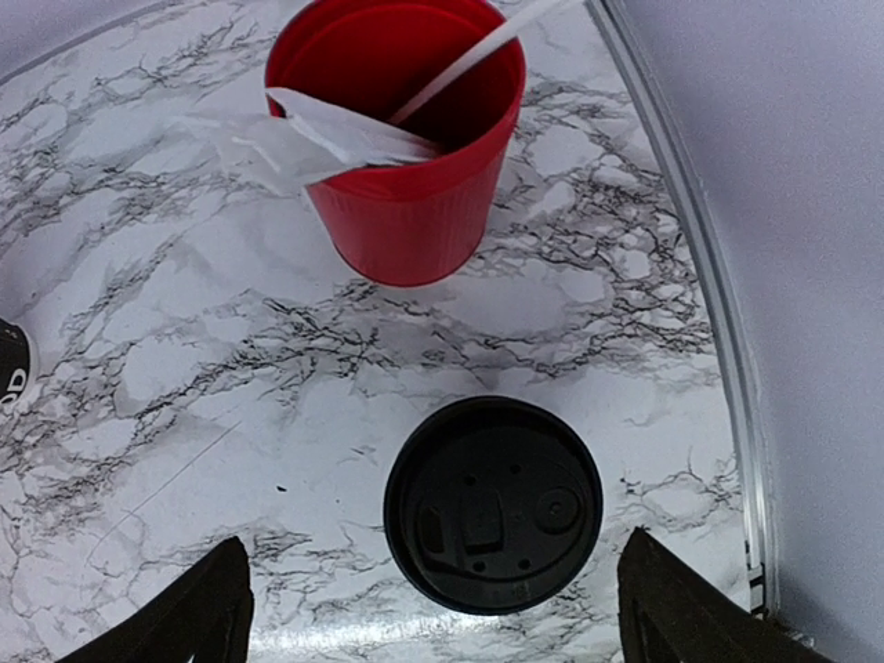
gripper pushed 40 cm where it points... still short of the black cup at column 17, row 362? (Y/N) N
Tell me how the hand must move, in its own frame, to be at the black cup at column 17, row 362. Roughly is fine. Left 31 cm / down 5 cm / forward 16 cm
